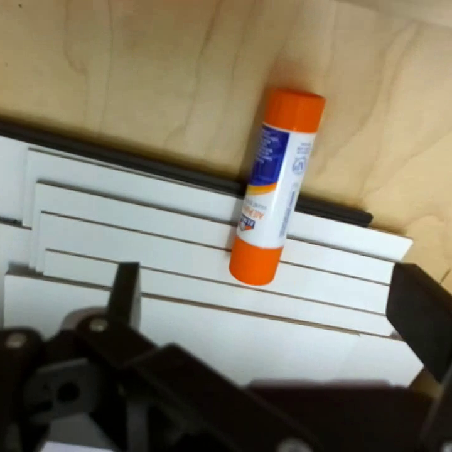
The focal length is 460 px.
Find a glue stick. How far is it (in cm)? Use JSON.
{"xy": [277, 182], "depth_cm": 24.2}
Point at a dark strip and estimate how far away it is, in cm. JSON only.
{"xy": [110, 154], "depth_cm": 25.0}
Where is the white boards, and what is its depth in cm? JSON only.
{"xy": [224, 339], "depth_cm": 30.9}
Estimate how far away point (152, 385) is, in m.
0.087
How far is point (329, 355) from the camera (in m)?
0.317
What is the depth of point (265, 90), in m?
0.238
